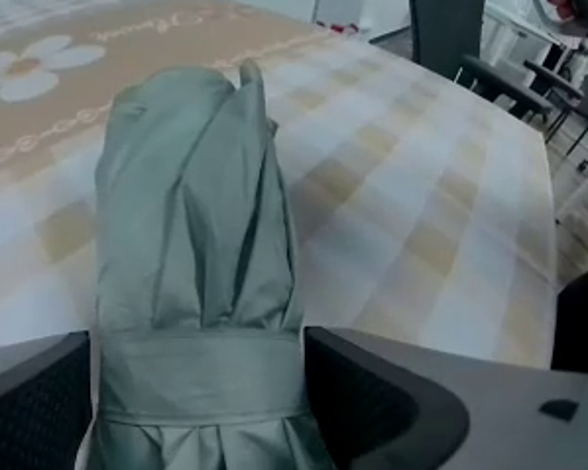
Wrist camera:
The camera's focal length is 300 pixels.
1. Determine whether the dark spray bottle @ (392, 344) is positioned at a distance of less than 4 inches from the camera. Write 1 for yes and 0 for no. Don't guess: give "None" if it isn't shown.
None
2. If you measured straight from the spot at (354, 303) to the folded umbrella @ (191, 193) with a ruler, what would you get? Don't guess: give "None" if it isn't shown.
3.9 inches
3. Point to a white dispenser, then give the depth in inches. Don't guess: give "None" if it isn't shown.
None
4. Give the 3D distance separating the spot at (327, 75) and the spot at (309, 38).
4.7 inches
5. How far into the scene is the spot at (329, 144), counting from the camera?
8.6 inches
